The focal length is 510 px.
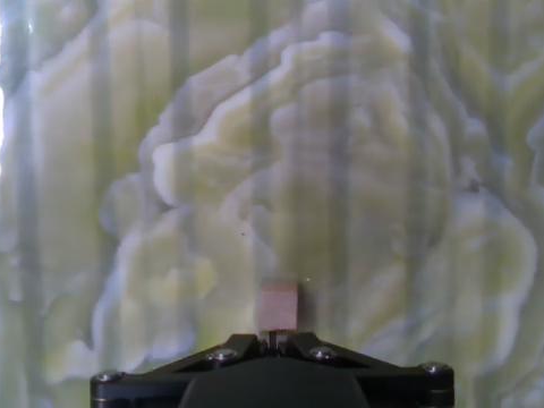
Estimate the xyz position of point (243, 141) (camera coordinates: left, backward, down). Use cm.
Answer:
(1.5, -26.1, -3.2)

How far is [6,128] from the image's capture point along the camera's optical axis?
26.2cm

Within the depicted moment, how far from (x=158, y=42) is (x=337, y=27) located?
0.090 metres

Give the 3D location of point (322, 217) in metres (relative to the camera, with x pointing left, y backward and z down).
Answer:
(-0.026, -0.265, 0.007)

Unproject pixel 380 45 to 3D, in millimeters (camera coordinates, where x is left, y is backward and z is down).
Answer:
(-54, -255, -79)

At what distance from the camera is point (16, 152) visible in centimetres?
26.3

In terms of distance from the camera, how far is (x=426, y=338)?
270 millimetres

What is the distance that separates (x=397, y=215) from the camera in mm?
264

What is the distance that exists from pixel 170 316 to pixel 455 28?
0.207 m

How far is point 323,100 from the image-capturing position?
25.9 centimetres

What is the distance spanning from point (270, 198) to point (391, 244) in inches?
2.66

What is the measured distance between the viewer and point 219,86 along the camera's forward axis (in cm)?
25.9

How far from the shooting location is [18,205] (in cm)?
26.6

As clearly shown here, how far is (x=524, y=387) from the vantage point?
27.2 cm

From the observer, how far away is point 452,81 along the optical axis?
257 mm

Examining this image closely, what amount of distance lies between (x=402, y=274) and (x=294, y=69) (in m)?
0.120

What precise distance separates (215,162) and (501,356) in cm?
18.2

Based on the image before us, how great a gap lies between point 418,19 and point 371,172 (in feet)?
0.261
